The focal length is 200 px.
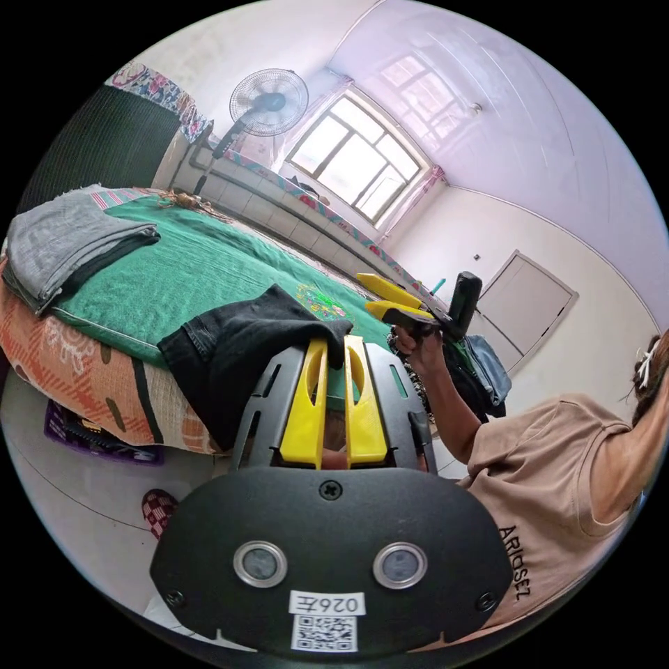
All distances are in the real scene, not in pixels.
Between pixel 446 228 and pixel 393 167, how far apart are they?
5.537 feet

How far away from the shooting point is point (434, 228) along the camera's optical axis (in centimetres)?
325.0

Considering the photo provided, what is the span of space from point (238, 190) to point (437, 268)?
3116mm

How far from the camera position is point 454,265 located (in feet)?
9.098

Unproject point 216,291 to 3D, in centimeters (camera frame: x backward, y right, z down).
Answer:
(-39.2, -27.8, -10.9)

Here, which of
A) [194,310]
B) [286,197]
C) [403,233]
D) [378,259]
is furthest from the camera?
[403,233]

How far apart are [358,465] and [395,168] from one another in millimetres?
4759

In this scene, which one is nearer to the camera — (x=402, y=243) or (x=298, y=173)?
(x=298, y=173)

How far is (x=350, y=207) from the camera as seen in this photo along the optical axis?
3300mm

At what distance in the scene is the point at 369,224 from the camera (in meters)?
3.533

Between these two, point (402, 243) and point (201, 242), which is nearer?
point (201, 242)

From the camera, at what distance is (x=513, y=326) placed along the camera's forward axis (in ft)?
6.246

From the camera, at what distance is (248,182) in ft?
3.788

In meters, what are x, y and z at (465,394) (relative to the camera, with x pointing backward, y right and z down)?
(-0.755, 0.576, 0.246)

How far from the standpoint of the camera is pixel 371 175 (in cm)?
306.6

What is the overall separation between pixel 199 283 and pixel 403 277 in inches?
84.30

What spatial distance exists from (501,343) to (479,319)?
46.1 cm

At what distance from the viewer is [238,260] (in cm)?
56.6

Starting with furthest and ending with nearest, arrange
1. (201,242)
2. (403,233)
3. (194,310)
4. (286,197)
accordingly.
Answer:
1. (403,233)
2. (286,197)
3. (201,242)
4. (194,310)

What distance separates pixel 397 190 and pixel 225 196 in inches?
147.66

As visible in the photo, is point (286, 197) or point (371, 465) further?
point (286, 197)

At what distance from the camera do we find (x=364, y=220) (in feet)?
11.398

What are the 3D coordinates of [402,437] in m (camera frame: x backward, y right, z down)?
(-0.066, 0.024, 0.037)
